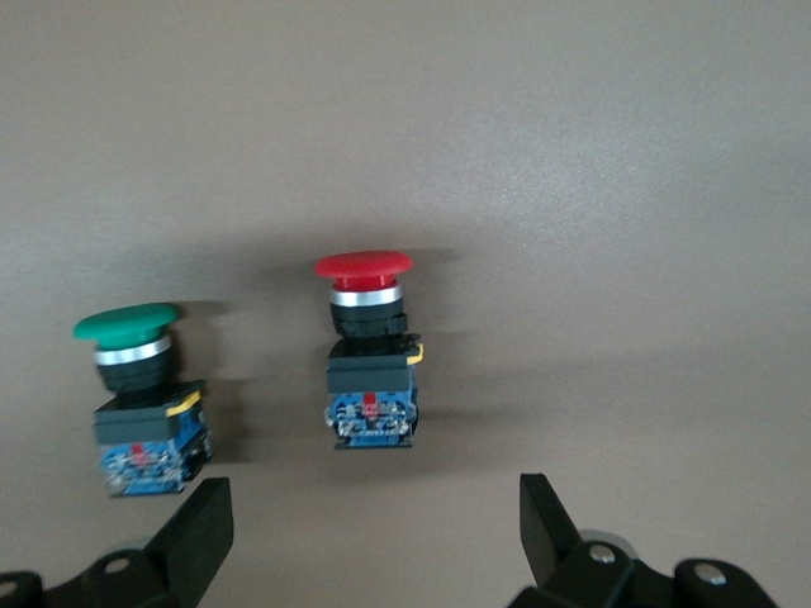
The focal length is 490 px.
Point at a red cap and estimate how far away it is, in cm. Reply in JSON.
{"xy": [359, 271], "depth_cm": 19.0}
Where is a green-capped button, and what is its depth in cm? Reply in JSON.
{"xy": [133, 326], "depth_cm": 20.0}
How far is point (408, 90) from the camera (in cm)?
20.5
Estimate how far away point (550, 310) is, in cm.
21.7
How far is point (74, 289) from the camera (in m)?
0.226
